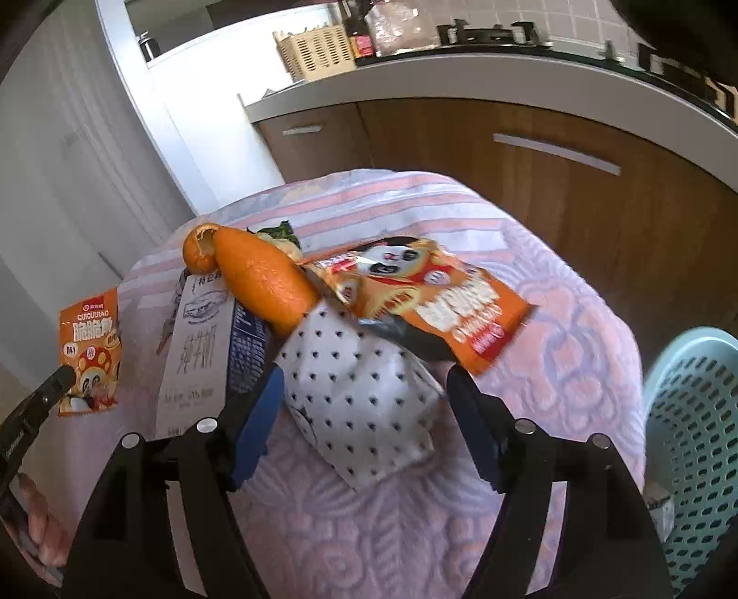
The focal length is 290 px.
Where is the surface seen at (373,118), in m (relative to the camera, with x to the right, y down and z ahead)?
(0.008, -0.268, 0.364)

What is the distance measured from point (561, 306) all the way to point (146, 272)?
427 mm

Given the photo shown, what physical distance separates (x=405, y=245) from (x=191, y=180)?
0.652 meters

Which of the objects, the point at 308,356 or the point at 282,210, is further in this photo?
the point at 282,210

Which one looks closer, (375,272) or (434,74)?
(375,272)

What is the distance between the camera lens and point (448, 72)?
0.225 m

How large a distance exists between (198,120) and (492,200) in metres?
0.658

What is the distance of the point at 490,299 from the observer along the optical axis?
0.120 meters

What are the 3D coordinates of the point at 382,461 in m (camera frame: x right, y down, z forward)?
(0.006, 0.068, 0.106)

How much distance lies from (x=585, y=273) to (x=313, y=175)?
0.575m

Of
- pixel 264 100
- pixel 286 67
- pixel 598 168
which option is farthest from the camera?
pixel 286 67

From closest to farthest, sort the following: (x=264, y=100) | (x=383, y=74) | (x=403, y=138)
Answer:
1. (x=383, y=74)
2. (x=403, y=138)
3. (x=264, y=100)

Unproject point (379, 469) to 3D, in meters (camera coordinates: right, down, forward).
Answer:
(0.005, 0.072, 0.107)

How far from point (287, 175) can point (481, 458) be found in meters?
0.781

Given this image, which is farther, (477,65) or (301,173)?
(301,173)

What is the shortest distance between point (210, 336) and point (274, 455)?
74 millimetres

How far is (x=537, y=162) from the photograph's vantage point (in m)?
0.246

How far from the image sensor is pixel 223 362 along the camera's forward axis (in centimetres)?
12.7

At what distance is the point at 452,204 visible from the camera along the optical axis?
20.8 centimetres

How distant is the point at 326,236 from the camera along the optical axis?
0.738 ft

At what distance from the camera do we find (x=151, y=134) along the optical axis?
1.388 feet

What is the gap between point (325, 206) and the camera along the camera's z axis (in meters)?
0.250

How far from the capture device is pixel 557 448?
0.064m
